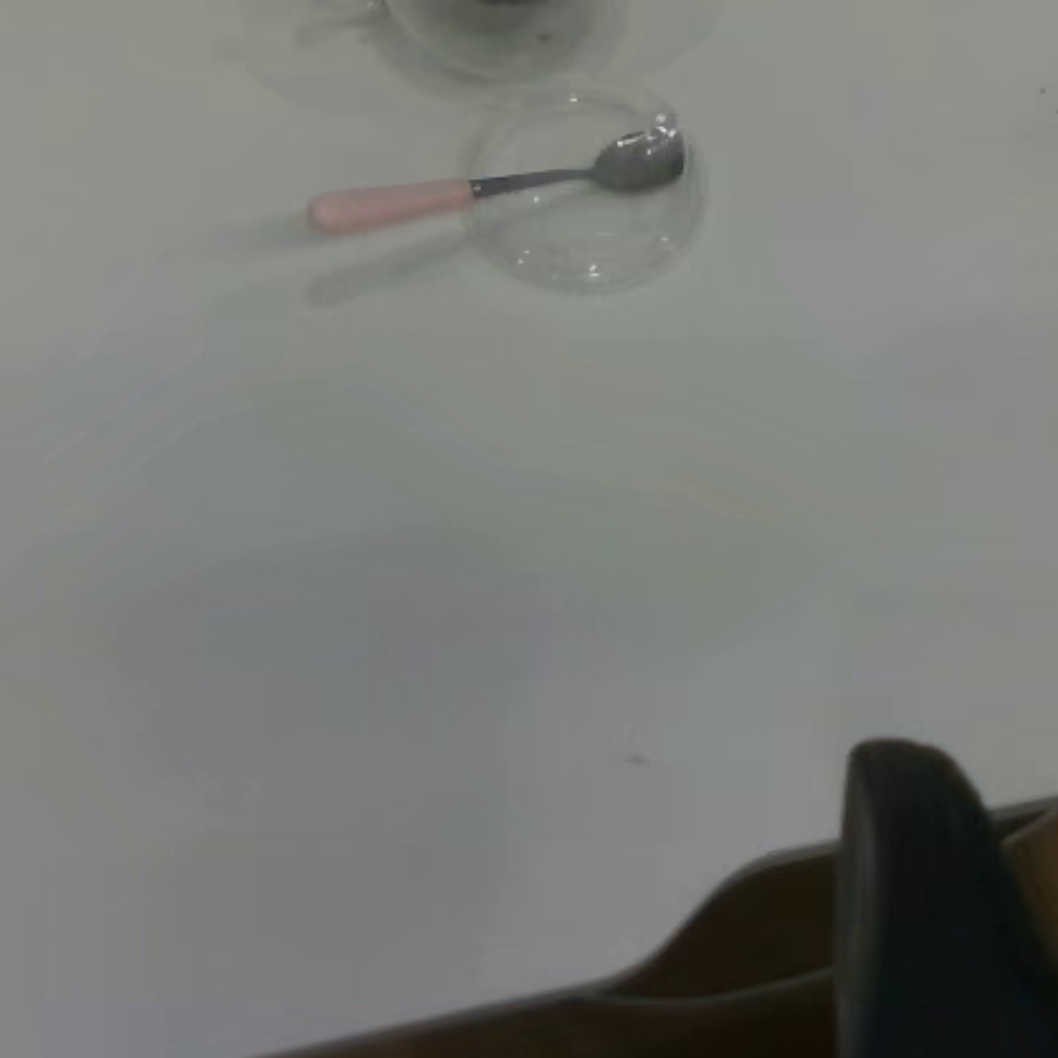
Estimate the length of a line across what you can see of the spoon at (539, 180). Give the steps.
True size ≈ 13.6 cm
Opposite edges: (313, 227), (683, 152)
Size in pixels = sqrt((683 - 313)^2 + (227 - 152)^2) = 378 px
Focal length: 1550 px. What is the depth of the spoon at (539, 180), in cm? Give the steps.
Depth = focal length * true size / size in pixels = 1550 * 13.6 / 378 = 55.8 cm
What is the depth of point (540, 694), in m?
0.482
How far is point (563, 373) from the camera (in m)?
0.531
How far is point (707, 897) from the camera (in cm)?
45.8
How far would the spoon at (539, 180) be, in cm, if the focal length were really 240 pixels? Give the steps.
Depth = focal length * true size / size in pixels = 240 * 13.6 / 378 = 8.6 cm
